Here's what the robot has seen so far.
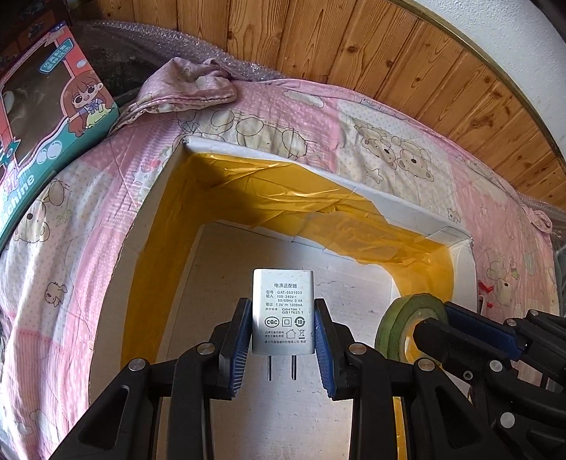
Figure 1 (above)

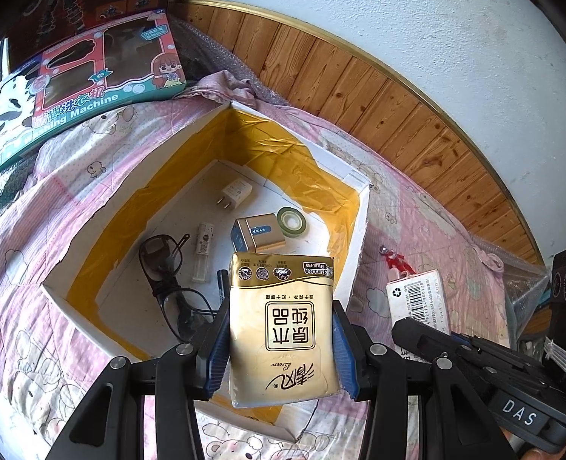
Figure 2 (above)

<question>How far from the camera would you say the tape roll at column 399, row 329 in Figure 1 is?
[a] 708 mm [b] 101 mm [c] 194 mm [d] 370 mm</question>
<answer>b</answer>
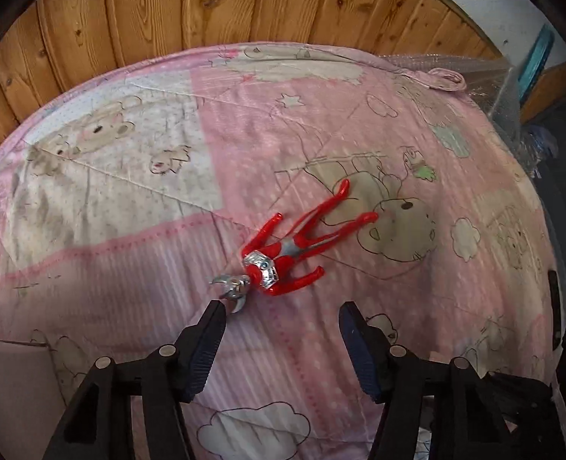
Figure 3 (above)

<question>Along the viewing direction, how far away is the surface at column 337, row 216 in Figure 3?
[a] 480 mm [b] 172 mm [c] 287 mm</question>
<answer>b</answer>
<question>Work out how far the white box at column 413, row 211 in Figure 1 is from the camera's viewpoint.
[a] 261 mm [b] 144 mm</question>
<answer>b</answer>
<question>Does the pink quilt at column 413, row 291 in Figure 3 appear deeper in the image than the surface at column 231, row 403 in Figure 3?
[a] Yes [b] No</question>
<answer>a</answer>
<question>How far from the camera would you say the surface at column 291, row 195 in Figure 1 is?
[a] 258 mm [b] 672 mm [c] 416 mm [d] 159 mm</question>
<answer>d</answer>
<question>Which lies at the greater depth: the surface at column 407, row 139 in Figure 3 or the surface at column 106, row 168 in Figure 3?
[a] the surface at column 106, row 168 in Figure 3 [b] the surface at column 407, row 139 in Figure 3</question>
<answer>b</answer>
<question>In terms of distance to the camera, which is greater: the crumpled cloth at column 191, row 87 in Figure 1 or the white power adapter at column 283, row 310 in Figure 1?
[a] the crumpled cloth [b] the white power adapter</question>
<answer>a</answer>
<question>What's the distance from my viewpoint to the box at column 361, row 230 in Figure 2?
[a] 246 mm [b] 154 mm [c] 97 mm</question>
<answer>a</answer>
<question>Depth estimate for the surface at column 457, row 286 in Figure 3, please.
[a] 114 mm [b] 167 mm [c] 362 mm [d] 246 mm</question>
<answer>b</answer>
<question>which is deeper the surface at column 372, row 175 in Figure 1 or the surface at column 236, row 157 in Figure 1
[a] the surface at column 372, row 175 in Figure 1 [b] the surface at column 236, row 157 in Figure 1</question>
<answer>a</answer>
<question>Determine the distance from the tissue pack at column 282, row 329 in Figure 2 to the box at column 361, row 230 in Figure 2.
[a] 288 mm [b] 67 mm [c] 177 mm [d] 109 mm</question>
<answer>c</answer>
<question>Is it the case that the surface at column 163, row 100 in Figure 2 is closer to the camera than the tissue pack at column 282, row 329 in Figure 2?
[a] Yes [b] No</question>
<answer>b</answer>
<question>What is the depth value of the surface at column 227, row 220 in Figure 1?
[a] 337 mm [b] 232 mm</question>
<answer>b</answer>
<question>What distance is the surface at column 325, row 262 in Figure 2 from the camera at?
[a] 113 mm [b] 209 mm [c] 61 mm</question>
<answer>a</answer>
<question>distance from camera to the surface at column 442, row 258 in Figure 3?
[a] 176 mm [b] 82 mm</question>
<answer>a</answer>
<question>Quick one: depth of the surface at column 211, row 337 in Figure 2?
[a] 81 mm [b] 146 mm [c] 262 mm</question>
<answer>a</answer>
